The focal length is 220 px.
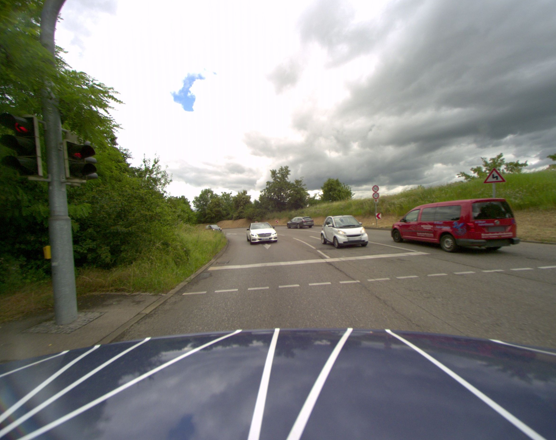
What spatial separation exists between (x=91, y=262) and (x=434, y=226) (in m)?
11.0

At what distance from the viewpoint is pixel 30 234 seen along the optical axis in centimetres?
501

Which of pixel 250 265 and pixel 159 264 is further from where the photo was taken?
pixel 250 265

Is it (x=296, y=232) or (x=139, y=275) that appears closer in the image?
(x=139, y=275)

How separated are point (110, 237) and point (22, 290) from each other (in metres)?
1.66

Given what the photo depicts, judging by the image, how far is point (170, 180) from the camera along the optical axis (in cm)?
949

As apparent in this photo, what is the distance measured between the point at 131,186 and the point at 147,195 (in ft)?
2.62

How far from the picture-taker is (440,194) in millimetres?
18144

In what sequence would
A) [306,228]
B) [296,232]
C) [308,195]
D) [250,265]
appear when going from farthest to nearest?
[308,195] → [306,228] → [296,232] → [250,265]

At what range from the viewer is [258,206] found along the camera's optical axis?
48099 millimetres

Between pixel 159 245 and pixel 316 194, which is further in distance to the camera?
pixel 316 194

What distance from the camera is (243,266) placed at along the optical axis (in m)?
8.05

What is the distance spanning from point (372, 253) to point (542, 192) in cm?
1204

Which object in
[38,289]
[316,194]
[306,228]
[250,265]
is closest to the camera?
[38,289]

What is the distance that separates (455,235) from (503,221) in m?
1.41

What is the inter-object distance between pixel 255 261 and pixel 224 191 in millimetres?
55688

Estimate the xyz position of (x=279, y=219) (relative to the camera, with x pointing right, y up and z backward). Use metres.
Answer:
(0.33, 0.07, -43.47)

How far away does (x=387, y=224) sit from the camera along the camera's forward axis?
1975cm

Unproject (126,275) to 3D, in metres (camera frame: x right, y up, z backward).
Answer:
(-3.58, -1.30, -5.06)

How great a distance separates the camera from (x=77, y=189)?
3283 mm

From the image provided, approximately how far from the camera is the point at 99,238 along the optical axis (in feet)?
17.8

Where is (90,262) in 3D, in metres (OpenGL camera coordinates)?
(-4.64, -1.04, -5.31)

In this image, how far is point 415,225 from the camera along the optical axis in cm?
924
